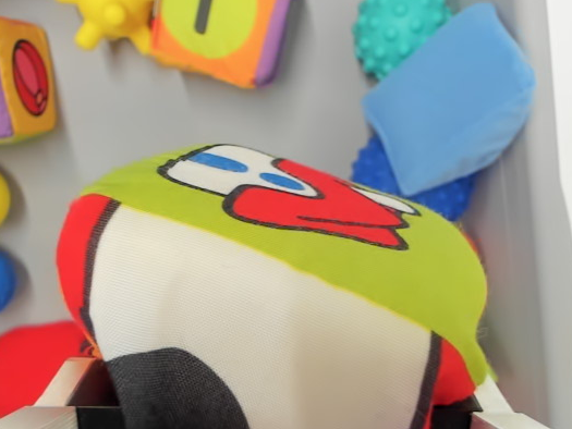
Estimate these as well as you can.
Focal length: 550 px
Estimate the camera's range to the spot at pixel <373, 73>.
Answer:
43.2 cm
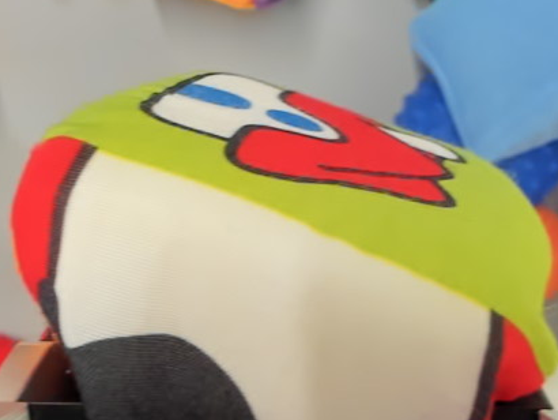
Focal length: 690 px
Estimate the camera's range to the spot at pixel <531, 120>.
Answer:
27.7 cm
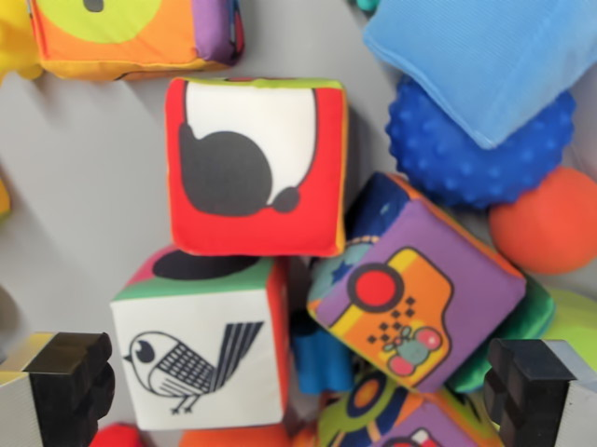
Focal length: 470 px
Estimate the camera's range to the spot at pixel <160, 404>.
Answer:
24.6 cm
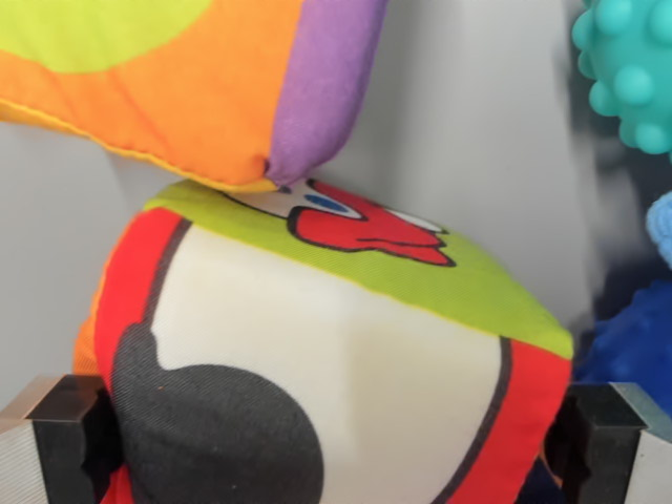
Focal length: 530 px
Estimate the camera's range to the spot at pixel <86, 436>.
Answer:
9.2 cm
